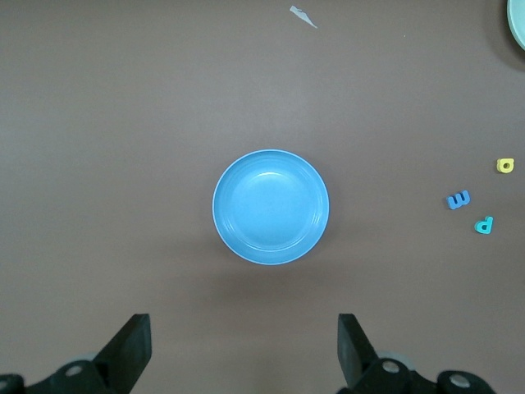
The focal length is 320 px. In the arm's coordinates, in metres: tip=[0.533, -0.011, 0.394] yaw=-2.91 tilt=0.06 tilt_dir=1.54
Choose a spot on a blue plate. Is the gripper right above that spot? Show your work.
Blue plate: at (271, 196)
Spot straight below the gripper: (262, 203)
Gap right in the image ≈ 0.014 m
Gap up in the image ≈ 0.012 m
Image right, in the arm's axes = (cos(yaw), sin(yaw)) = (cos(-2.91), sin(-2.91)) = (-0.973, -0.230)
Image up, in the arm's axes = (-sin(yaw), cos(yaw)) = (0.230, -0.973)
Move = gap right · image right + gap up · image up = 0.014 · (-0.973, -0.230) + 0.012 · (0.230, -0.973) = (-0.011, -0.015) m
New position = tip + move = (0.533, -0.011) + (-0.011, -0.015) = (0.522, -0.026) m
Length of the move = √((-0.011)² + (-0.015)²) = 0.019 m
Lined up (within 0.02 m)? 0.019 < 0.02, so yes
